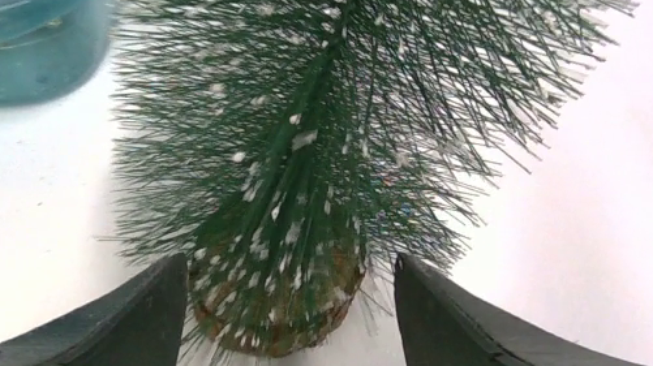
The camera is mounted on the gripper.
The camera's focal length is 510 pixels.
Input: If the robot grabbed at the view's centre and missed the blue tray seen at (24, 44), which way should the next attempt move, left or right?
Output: left
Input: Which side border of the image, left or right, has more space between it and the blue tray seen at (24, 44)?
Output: right
